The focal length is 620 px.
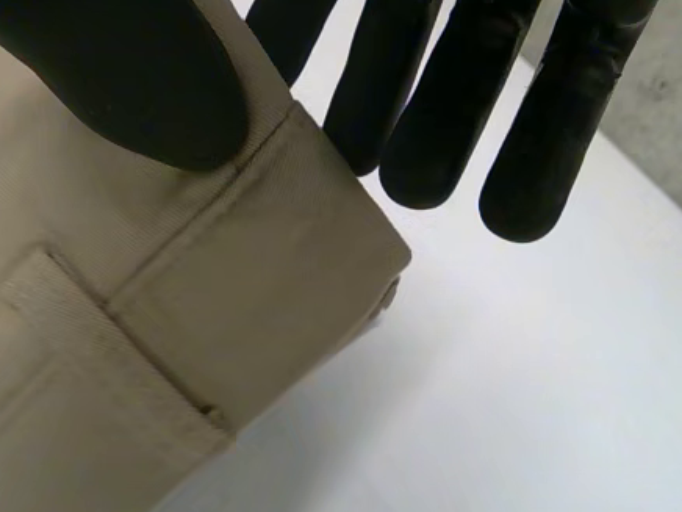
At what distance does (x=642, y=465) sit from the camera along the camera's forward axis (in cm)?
35.1

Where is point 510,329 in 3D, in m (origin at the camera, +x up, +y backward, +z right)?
(-0.044, -0.373, 0.101)

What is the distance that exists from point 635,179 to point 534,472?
1.436 feet

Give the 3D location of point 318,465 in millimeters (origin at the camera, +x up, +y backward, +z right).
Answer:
(-85, -254, -9)

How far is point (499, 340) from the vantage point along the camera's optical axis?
1.187 feet

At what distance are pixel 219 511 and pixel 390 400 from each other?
100 millimetres

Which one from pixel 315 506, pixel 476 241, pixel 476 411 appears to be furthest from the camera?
pixel 476 241

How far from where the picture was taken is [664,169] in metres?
0.66

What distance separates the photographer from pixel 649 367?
42.0 cm

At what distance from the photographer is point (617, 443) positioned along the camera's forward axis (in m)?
0.35

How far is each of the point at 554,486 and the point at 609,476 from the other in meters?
0.04

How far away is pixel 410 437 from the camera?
0.29 meters

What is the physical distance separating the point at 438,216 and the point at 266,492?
23.2 cm

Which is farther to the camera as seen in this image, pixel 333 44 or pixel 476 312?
pixel 333 44

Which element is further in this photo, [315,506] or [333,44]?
[333,44]

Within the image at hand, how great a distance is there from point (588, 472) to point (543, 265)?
156 mm

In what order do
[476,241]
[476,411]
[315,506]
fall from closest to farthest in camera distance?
[315,506]
[476,411]
[476,241]

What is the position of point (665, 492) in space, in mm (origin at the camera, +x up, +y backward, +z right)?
(-130, -348, 179)

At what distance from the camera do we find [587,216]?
0.53 m

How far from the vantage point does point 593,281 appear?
1.508ft

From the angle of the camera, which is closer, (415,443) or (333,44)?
(415,443)

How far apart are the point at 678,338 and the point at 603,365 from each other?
0.376 feet

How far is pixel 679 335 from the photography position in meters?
0.47
